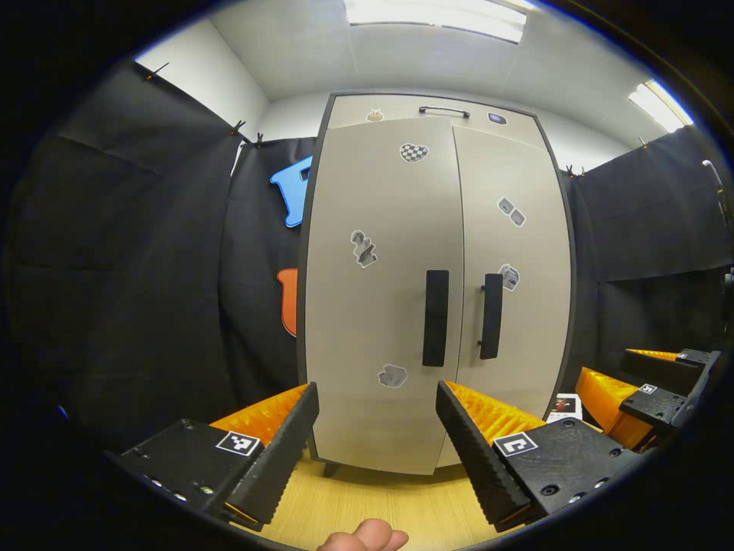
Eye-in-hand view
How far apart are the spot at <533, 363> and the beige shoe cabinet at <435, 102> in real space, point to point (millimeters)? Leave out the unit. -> 699
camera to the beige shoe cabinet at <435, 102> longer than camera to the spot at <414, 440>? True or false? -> True
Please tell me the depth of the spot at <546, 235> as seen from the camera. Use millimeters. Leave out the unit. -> 368
